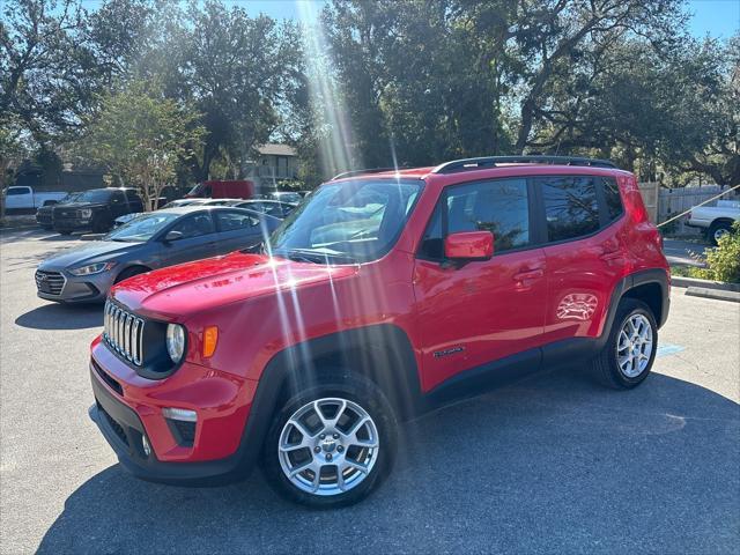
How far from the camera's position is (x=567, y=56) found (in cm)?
2381

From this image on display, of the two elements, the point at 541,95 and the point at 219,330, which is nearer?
the point at 219,330

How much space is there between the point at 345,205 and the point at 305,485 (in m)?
1.91

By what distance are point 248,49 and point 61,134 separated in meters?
11.9

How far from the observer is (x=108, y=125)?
18.9 m

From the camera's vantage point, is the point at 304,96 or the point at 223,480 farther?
the point at 304,96

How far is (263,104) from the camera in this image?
33.1m

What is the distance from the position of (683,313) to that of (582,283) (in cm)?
435

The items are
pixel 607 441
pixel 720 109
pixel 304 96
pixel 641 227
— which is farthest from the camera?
pixel 304 96

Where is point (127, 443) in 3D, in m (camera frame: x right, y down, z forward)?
(-1.30, 0.89, 2.98)

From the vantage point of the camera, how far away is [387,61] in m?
23.0

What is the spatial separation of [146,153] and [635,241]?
721 inches

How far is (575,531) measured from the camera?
114 inches

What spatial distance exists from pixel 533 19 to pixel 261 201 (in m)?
15.9

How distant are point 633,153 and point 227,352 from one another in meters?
29.4

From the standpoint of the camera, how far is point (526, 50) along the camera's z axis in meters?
23.2

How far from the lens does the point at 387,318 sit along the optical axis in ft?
10.3

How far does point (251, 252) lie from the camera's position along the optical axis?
4.29 meters

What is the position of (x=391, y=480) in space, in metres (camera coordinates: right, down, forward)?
(0.13, 1.25, 3.41)

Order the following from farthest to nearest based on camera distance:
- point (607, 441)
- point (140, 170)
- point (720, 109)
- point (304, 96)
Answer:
point (304, 96) → point (720, 109) → point (140, 170) → point (607, 441)

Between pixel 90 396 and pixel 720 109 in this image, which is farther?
pixel 720 109

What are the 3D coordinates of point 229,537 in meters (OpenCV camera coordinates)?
(-0.73, 1.35, 2.89)

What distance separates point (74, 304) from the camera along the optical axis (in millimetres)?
8609
